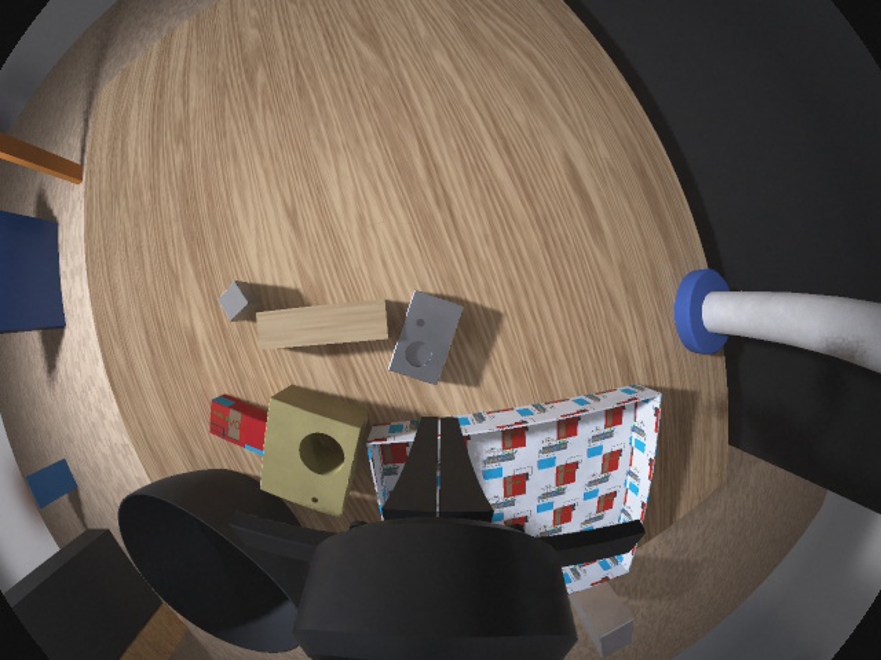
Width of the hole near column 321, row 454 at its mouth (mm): 34 mm
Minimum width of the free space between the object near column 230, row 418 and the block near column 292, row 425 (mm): 6 mm
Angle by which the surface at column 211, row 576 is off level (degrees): 73°
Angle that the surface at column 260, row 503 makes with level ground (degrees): 73°
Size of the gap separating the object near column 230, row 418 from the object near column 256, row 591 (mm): 34 mm
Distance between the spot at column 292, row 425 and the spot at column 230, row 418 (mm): 69 mm
